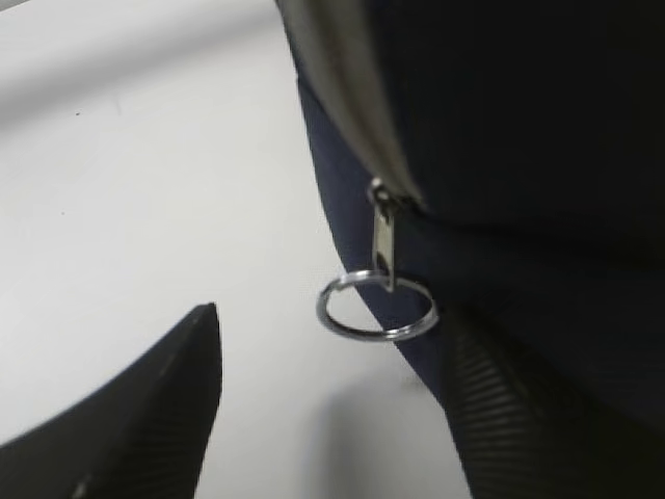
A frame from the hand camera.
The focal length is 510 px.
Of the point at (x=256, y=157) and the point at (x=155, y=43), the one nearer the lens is the point at (x=256, y=157).
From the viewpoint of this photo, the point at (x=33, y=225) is 11 inches away.
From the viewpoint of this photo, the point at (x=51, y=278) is 10 inches away.
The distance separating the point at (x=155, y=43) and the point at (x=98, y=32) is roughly 3 inches.
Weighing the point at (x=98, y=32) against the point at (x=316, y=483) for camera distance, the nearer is the point at (x=316, y=483).
